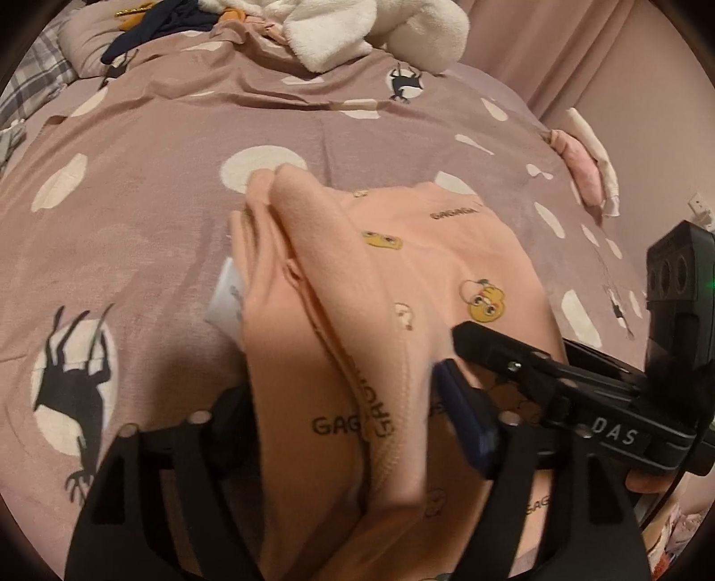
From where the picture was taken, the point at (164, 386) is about 3.3 inches away.
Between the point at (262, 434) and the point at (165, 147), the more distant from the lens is the point at (165, 147).
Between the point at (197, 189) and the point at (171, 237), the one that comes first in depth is the point at (171, 237).
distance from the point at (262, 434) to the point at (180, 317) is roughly 2.4 inches
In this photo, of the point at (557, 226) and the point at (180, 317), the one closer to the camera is the point at (180, 317).
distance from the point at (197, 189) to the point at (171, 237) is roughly 1.8 inches
